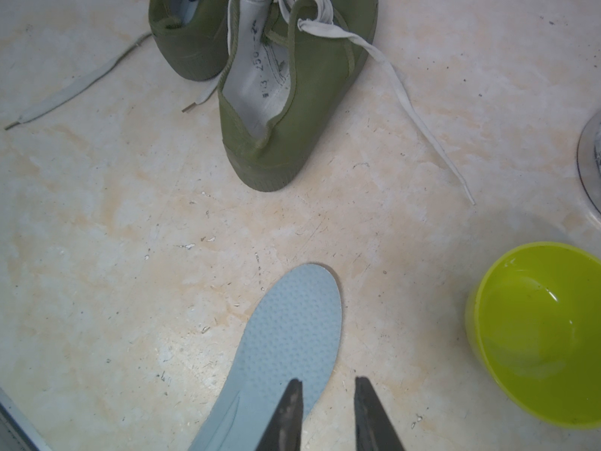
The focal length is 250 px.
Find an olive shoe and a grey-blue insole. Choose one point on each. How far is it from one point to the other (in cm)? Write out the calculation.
Olive shoe: at (284, 129), depth ~ 20.9 cm
Grey-blue insole: at (290, 332), depth ~ 22.0 cm
Offset in the image plane ~ 16.0 cm
Depth offset = 22.0 - 20.9 = 1.1 cm
Straight-line distance = sqrt(offset in the image plane**2 + depth offset**2) = sqrt(16.0**2 + 1.1**2) = 16.0 cm
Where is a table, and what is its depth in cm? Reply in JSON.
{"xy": [90, 234], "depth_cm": 25.0}
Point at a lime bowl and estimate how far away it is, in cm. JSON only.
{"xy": [559, 343], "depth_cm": 20.4}
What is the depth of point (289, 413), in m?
0.074
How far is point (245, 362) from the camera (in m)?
0.214
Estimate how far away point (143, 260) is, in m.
0.242
